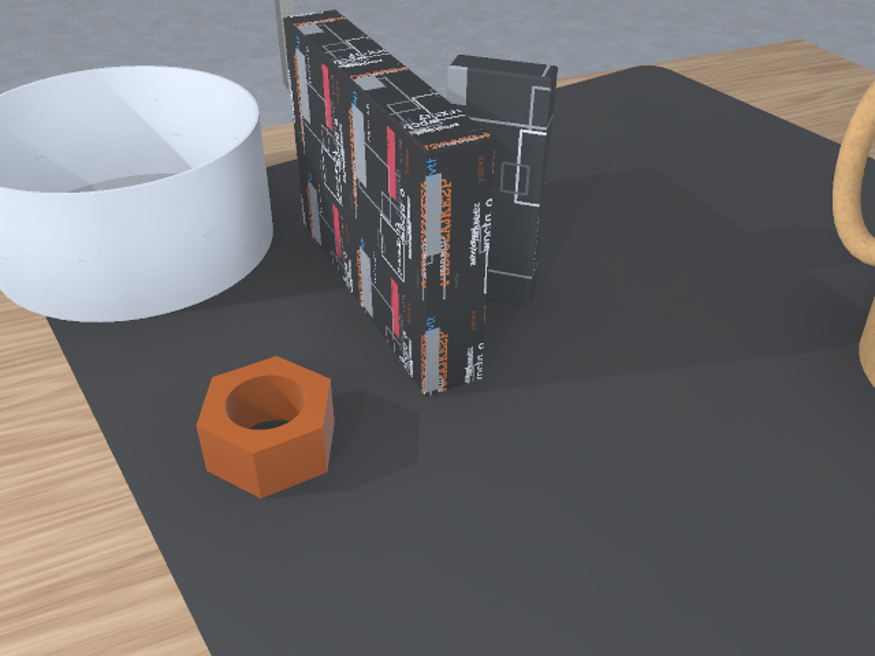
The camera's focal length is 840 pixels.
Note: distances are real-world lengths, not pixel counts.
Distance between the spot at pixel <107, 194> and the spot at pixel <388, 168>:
4.1 inches
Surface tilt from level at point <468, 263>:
90 degrees
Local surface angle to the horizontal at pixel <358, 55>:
0 degrees
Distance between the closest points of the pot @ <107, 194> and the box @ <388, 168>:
0.5 inches
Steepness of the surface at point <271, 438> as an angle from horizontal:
1 degree
